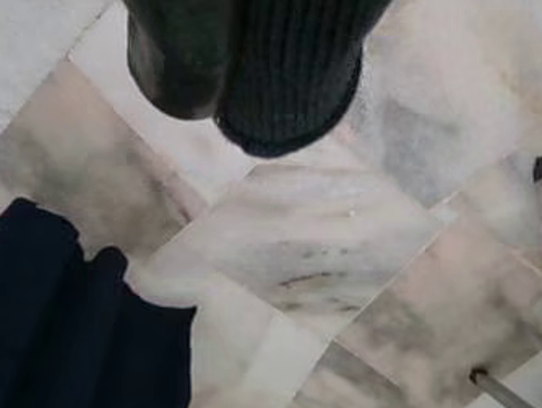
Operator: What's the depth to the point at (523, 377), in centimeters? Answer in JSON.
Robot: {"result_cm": 118.0}
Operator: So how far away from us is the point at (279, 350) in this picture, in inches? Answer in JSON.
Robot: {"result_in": 45.8}
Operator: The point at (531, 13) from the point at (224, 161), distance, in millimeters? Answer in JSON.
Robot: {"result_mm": 438}
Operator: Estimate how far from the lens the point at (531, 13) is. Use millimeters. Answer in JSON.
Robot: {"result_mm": 790}
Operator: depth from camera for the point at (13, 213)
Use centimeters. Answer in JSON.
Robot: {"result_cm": 88.5}
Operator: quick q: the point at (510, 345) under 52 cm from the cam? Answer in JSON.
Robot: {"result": false}
